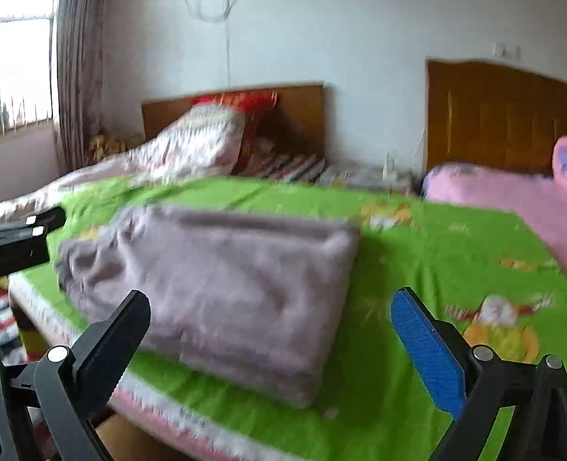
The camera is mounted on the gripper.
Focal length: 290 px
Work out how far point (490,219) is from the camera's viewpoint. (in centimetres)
48.8
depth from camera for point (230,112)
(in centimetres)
145.5
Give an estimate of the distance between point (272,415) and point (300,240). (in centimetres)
22.3
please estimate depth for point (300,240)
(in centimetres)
37.1
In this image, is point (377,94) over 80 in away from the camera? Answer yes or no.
No
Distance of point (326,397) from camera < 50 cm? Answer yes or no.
Yes
